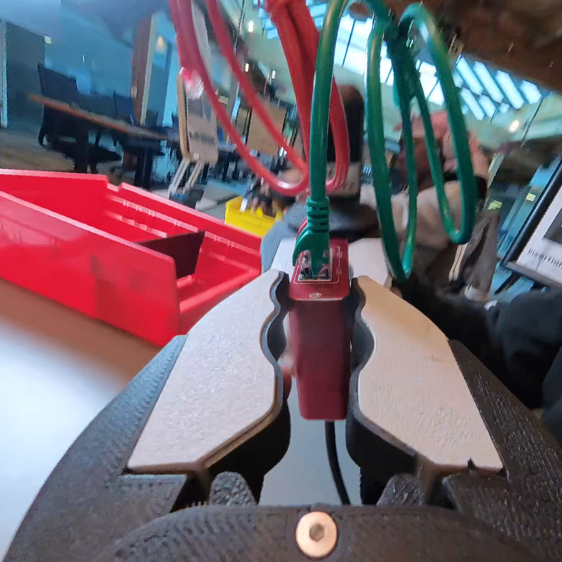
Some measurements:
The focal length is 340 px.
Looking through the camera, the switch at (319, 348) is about 13 cm away.
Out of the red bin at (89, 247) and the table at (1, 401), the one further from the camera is the red bin.
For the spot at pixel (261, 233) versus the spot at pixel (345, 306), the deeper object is the spot at pixel (261, 233).
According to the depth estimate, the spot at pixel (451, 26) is 410 cm from the camera.
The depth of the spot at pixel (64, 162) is 459 cm.
